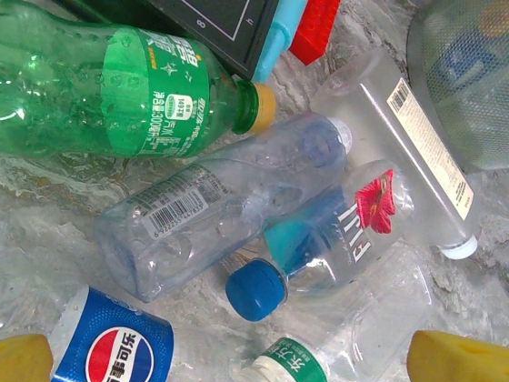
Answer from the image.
**Question:** Express, in the camera's frame, the shift needed to bring the green neck label at (285, 352) to the location of the green bottle at (53, 85): left/right, up/down, forward/back. Measure in cm.
**Answer:** 9.9 cm to the left, 12.6 cm up, 7.0 cm back

**Question:** If the barcode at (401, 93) were picked up and set down at the green bottle, which way would it have moved across the image: left or right?
**Answer:** left

**Question:** Within the camera frame, is the green neck label situated up or down from the barcode?
**Answer:** down

**Question:** in terms of distance from the camera, is the green bottle farther or closer than the barcode?
**Answer:** closer

